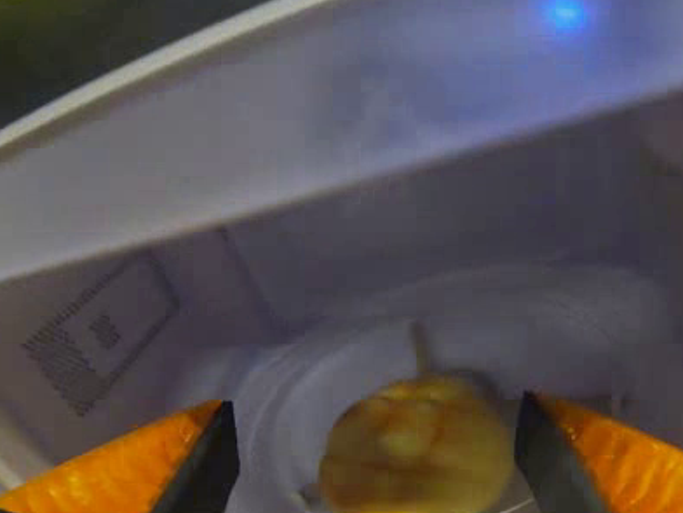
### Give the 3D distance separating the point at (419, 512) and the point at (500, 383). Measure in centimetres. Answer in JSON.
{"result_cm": 9.5}

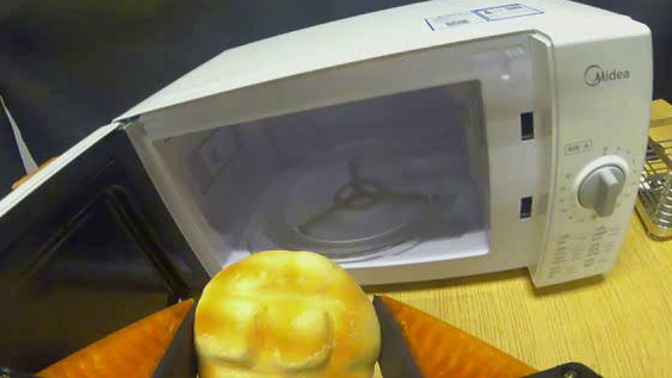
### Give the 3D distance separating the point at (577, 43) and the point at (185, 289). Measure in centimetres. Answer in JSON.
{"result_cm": 37.5}

